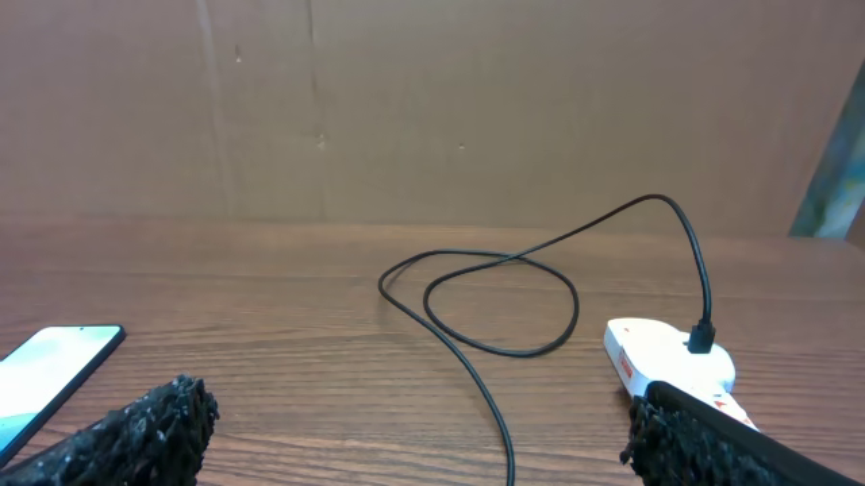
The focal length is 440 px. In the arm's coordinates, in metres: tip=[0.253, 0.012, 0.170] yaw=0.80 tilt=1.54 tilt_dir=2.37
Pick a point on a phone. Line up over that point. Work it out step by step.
Phone: pixel (49, 365)
Where the gripper would land: below the picture
Offset right in the picture ≈ -0.306 m
Offset up in the picture ≈ 0.199 m
Picture right, in the arm's axes = (cos(yaw), sin(yaw)) = (cos(0.80), sin(0.80)) = (0.697, 0.717)
Picture up, in the arm's axes = (-sin(yaw), cos(yaw)) = (-0.717, 0.697)
Move = offset right × picture right + offset up × picture up = -0.306 × (0.697, 0.717) + 0.199 × (-0.717, 0.697) = (-0.356, -0.081) m
Target = tip + move = (0.253, 0.012) + (-0.356, -0.081) = (-0.103, -0.069) m
Length of the move = √((-0.356)² + (-0.081)²) = 0.365 m
Lined up to begin with (within 0.02 m)? 0.365 ≥ 0.02, so no
